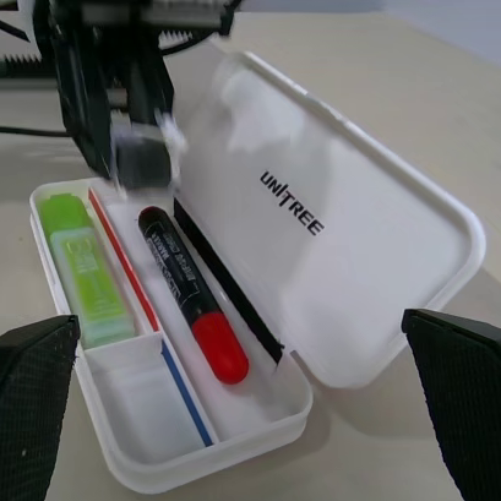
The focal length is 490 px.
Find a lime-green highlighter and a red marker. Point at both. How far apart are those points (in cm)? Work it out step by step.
Lime-green highlighter: pixel (91, 288), depth ≈ 23.0 cm
Red marker: pixel (210, 327), depth ≈ 22.3 cm
Difference in the image plane ≈ 5.9 cm
Depth difference = 23.0 − 22.3 = 0.7 cm
Straight-line distance = √(difference in the image plane² + depth difference²) = √(5.9² + 0.7²) = 5.9 cm
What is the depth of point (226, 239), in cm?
26.7
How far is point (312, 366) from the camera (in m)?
0.207
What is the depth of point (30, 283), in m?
0.267
